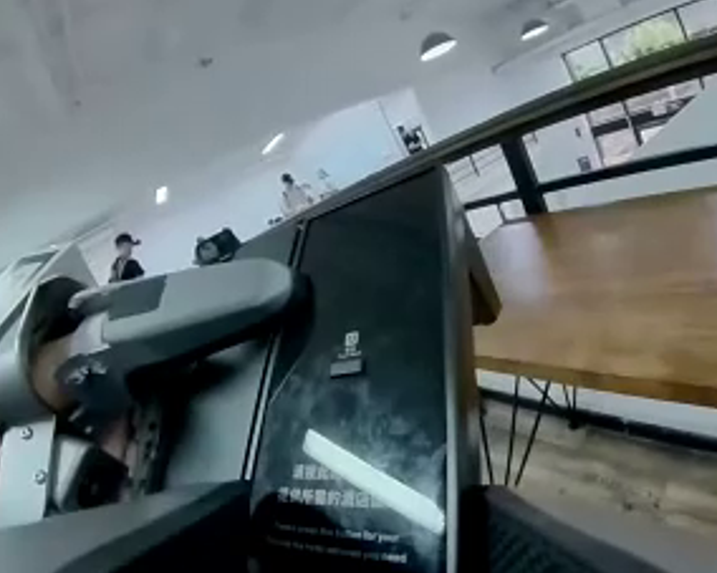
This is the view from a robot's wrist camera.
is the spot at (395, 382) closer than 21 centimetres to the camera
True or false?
True
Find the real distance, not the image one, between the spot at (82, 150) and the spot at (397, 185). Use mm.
About 5645 millimetres.
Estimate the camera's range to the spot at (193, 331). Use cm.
The camera is 13.4 centimetres from the spot at (193, 331).
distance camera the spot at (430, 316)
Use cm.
The spot at (430, 316) sits about 11.6 centimetres away.
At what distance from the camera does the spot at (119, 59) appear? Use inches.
Depth: 149.8 inches.
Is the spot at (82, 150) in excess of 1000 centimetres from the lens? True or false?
False
